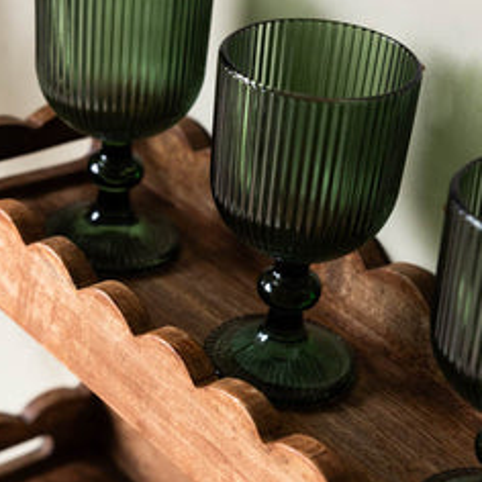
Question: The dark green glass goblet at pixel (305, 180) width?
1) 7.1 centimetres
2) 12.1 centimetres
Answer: 1

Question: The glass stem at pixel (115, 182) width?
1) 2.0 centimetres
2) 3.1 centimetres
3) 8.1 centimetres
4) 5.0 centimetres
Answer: 1

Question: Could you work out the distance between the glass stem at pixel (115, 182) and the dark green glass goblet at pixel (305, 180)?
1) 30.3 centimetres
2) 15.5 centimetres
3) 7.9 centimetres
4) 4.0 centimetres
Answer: 2

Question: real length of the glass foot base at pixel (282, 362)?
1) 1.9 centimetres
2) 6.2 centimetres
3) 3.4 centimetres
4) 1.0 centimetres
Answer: 2

